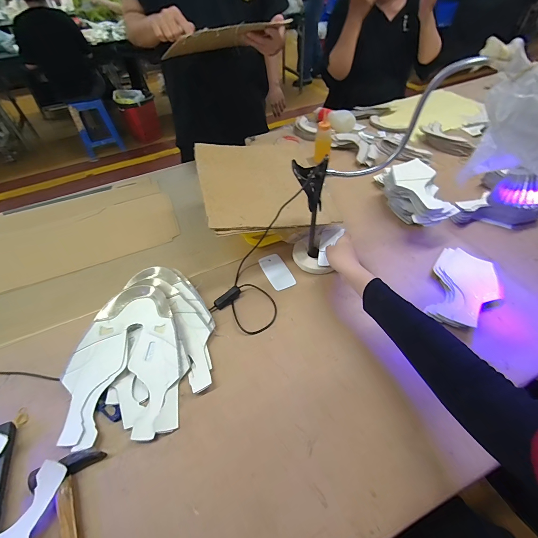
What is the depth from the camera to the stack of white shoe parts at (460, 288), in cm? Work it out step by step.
Edges: (459, 248), (459, 327)
Physical span across the line of sight ≈ 14.9 cm
Span in pixels = 327 - 248 = 79 px
Focal length ≈ 280 px
Distance from the camera = focal length · physical span / span in pixels = 280 · 14.9 / 79 = 52.8 cm
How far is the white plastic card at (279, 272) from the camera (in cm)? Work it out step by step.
Edges: (266, 255), (287, 288)
Physical span across the line of sight ≈ 8.9 cm
Span in pixels = √((287 - 266)² + (288 - 255)²) = 39 px
Distance from the camera = focal length · physical span / span in pixels = 280 · 8.9 / 39 = 63.9 cm
